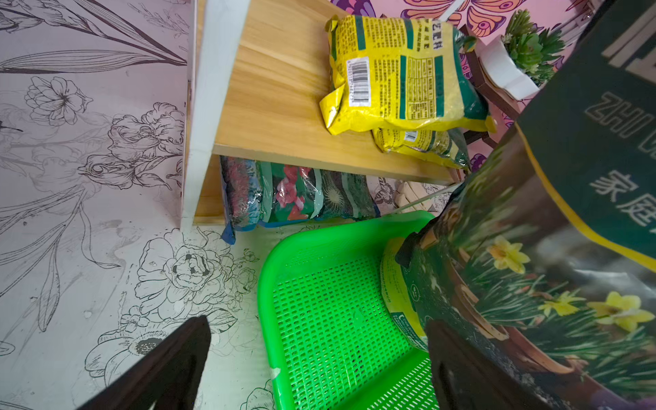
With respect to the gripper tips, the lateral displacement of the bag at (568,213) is 16.6 cm right.
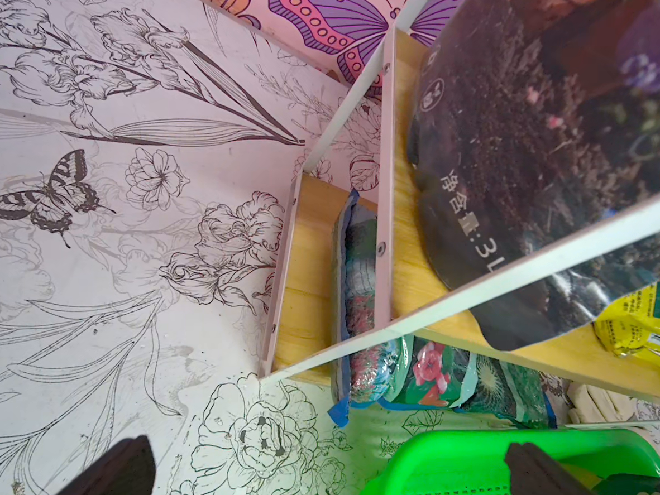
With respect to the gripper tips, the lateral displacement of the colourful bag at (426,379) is 7.6 cm right.
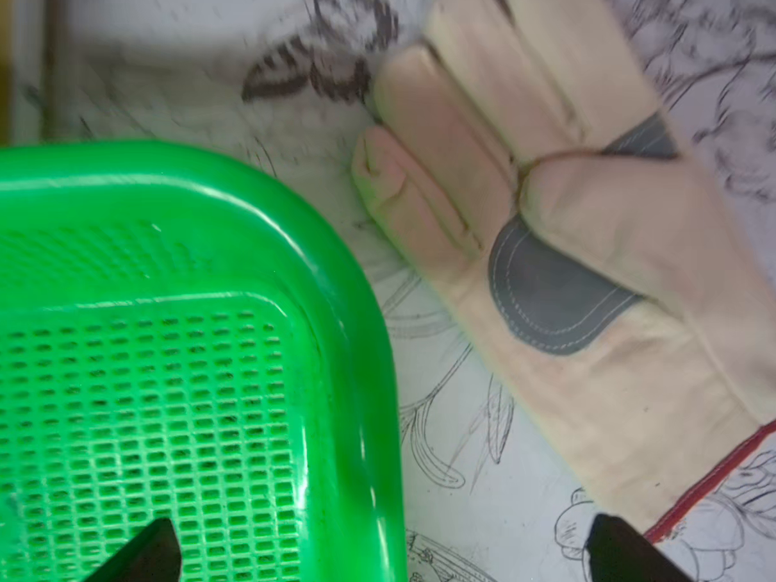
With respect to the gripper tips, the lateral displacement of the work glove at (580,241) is 8.8 cm right.
